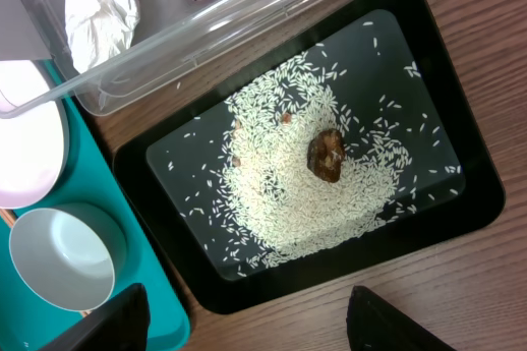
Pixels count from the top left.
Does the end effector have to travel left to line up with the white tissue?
yes

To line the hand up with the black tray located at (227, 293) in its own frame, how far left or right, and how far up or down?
left 2.1 centimeters; down 17.5 centimeters

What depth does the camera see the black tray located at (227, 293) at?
34.1 centimeters

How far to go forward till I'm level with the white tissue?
20.4 centimeters

